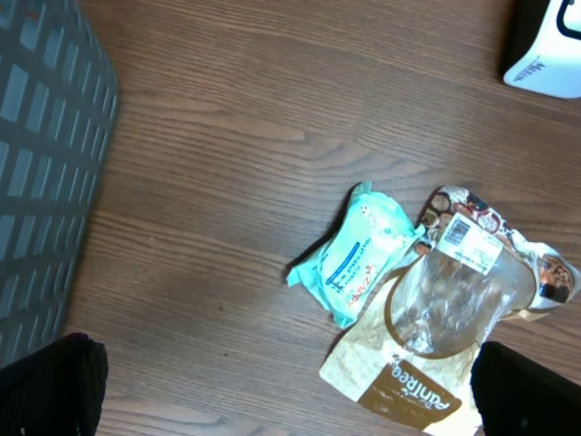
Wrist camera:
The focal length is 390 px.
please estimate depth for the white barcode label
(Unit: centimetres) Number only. 36.3
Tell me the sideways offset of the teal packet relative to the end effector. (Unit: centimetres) 4.8 right
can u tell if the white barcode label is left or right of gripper right
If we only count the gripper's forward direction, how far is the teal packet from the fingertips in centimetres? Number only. 22.6
